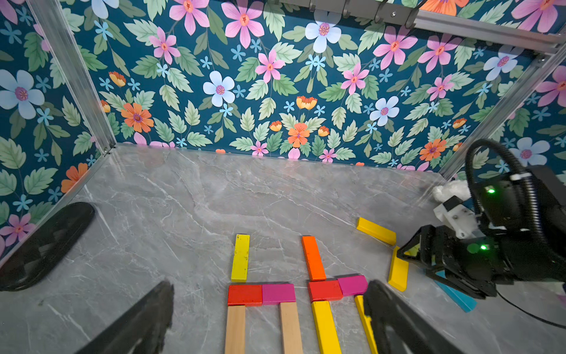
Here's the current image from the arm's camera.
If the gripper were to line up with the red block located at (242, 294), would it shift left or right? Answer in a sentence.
Relative to my fingers, the red block located at (242, 294) is on my left.
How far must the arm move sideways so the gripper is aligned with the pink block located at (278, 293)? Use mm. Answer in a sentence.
To be in line with the pink block located at (278, 293), the fingertips should slide 8 millimetres right.
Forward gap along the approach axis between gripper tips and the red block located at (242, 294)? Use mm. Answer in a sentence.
Only counting the approach direction, the red block located at (242, 294) is forward of the fingertip plane by 161 millimetres.
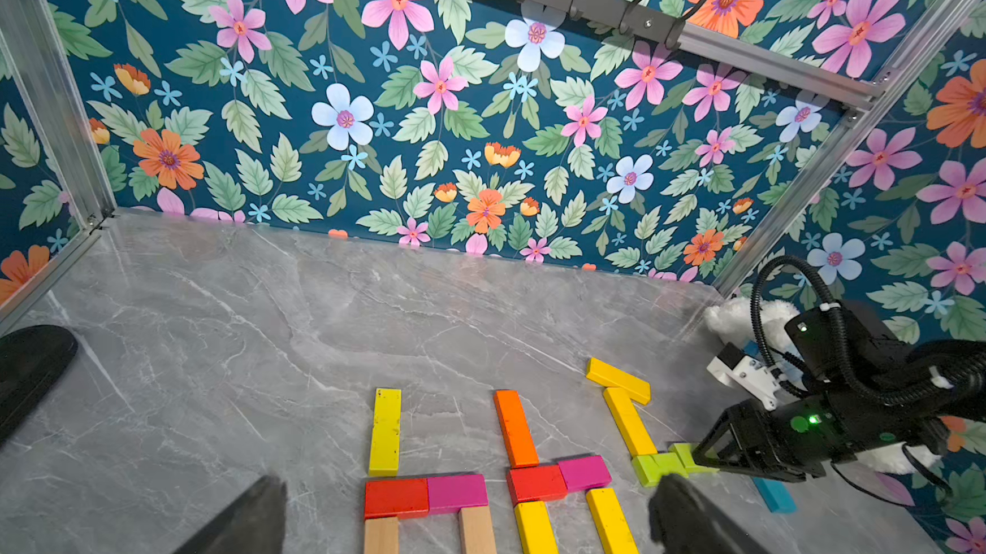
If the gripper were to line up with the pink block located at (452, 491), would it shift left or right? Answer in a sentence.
Relative to my fingers, the pink block located at (452, 491) is on my left.
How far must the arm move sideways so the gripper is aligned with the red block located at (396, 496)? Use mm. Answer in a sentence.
To be in line with the red block located at (396, 496), the fingertips should slide 78 millimetres left.
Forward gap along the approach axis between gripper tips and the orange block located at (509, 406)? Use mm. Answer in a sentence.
Only counting the approach direction, the orange block located at (509, 406) is forward of the fingertip plane by 290 millimetres.
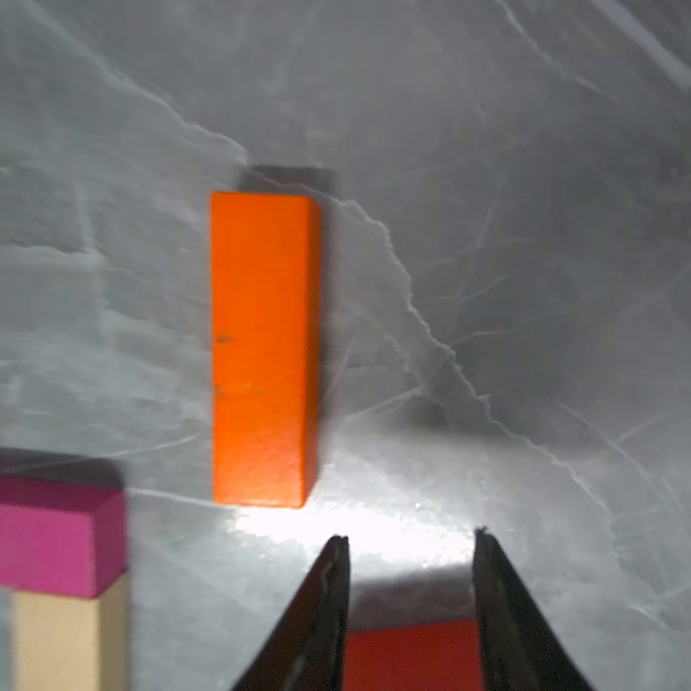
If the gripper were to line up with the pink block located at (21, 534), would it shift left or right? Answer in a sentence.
Relative to my fingers, the pink block located at (21, 534) is on my left.
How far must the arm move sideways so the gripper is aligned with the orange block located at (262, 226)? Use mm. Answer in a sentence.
To be in line with the orange block located at (262, 226), the fingertips should slide 40 millimetres left.
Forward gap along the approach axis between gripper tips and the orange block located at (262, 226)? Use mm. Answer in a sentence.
Only counting the approach direction, the orange block located at (262, 226) is forward of the fingertip plane by 52 millimetres.
